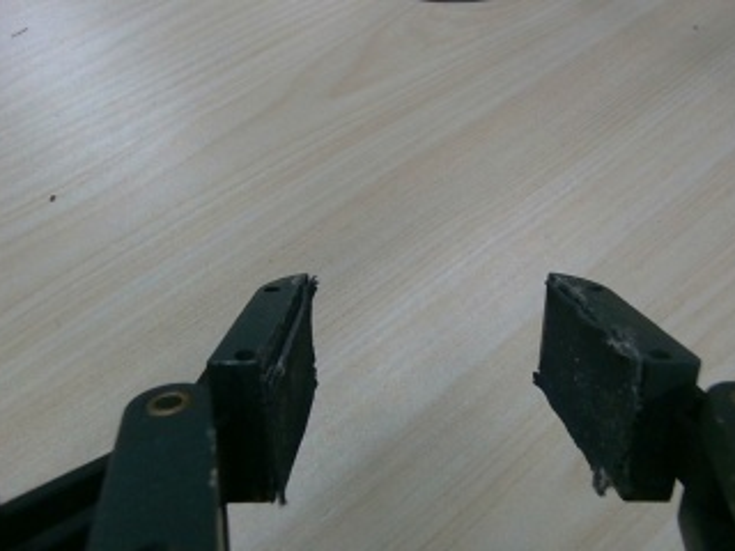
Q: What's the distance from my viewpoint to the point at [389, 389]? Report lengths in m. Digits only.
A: 0.152
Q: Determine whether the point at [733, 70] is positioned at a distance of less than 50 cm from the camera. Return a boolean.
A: true
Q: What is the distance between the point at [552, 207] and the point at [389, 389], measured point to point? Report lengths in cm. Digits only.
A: 9.3
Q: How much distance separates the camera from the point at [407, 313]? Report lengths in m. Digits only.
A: 0.165
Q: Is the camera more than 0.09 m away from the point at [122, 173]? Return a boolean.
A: true
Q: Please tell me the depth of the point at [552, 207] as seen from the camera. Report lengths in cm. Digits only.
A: 18.4
